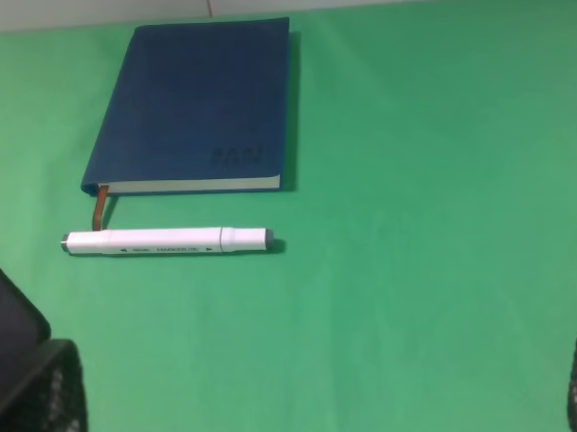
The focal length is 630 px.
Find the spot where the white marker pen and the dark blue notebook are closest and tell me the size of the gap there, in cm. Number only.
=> 4.8
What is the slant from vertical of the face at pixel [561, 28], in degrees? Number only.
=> 90
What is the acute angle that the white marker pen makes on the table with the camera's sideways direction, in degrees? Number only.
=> 5
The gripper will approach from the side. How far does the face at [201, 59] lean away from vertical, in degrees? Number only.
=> 89
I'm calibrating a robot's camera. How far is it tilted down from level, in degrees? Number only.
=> 49
